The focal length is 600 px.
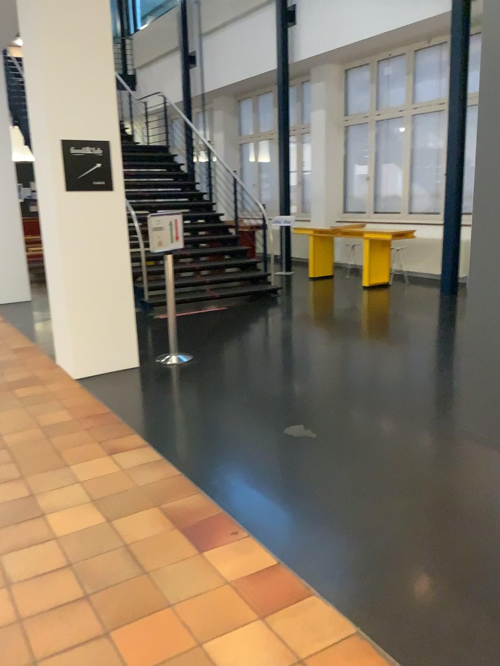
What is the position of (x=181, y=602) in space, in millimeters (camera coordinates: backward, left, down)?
(-2290, 261, 1031)

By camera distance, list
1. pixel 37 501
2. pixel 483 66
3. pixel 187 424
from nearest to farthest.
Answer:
pixel 483 66, pixel 37 501, pixel 187 424

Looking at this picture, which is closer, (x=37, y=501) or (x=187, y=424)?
(x=37, y=501)

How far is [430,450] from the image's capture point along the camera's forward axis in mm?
3589

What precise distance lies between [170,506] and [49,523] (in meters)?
0.58

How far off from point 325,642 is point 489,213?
5.03ft

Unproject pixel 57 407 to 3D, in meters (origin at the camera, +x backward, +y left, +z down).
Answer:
(-4.47, 1.43, 0.56)

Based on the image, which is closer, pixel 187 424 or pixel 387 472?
pixel 387 472

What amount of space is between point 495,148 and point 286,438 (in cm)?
269

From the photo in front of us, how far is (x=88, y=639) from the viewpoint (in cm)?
212

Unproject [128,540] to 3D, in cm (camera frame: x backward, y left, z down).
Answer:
(-272, 55, 94)

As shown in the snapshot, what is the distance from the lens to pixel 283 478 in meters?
3.28

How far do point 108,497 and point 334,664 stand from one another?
61.0 inches

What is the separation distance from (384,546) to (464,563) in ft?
1.07

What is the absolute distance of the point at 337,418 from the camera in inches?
161

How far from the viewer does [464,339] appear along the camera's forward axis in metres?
1.52

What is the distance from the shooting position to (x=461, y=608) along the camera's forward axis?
2.22 m

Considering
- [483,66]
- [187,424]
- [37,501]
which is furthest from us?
[187,424]

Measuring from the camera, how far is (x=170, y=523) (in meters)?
2.85

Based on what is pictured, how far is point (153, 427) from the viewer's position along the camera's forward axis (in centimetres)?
411

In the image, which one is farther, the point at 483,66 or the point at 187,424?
the point at 187,424

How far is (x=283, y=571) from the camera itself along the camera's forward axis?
246 centimetres

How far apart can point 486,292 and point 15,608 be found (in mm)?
2054
